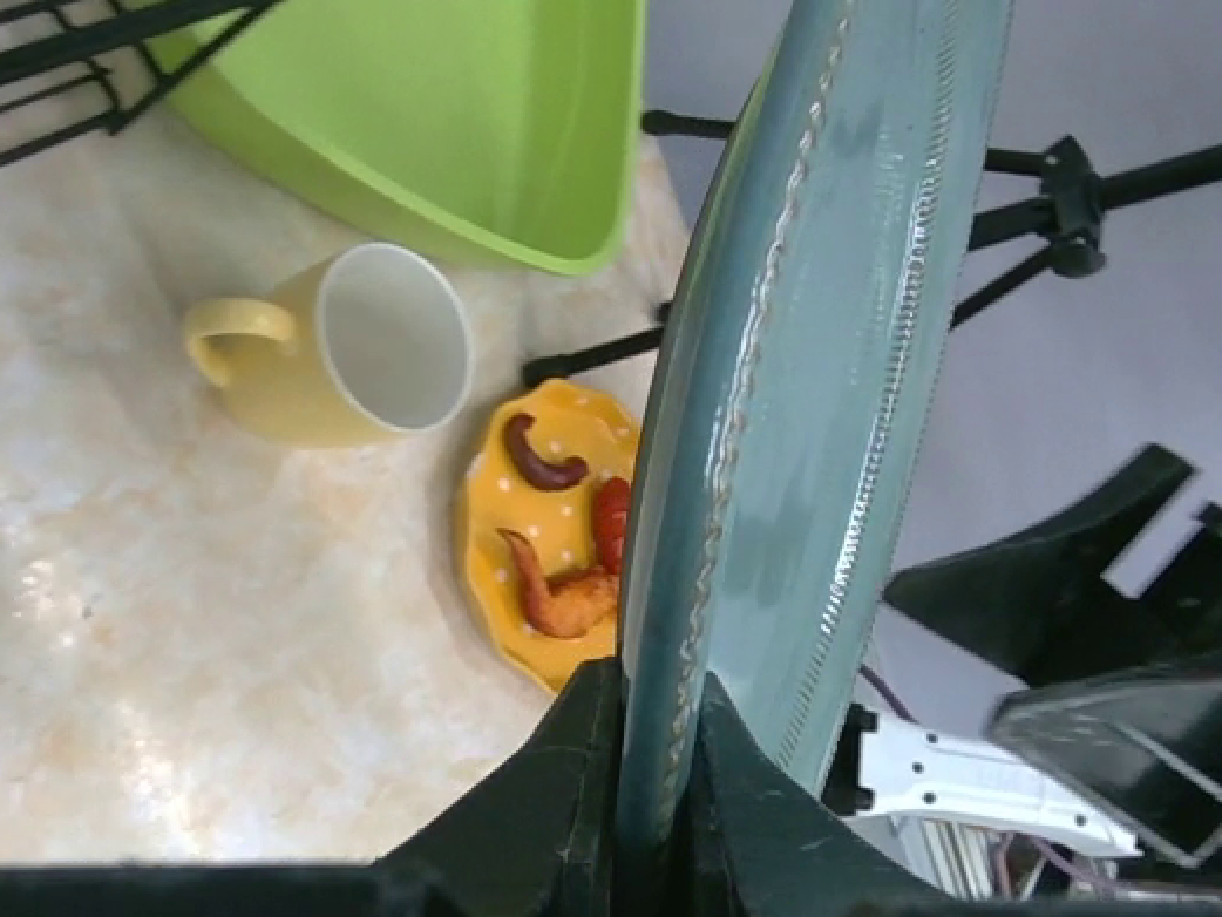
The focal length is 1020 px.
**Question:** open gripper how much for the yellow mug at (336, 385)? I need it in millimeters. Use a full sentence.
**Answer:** A grasp on the yellow mug at (336, 385) requires a jaw opening of about 72 mm.

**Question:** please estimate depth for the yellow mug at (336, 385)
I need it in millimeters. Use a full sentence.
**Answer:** Looking through the camera, the yellow mug at (336, 385) is about 402 mm away.

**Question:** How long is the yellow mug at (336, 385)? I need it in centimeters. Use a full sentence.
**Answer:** In the real world, the longest dimension of the yellow mug at (336, 385) is about 11 cm.

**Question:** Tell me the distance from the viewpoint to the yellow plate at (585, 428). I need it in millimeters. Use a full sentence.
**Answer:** Looking through the camera, the yellow plate at (585, 428) is about 645 mm away.

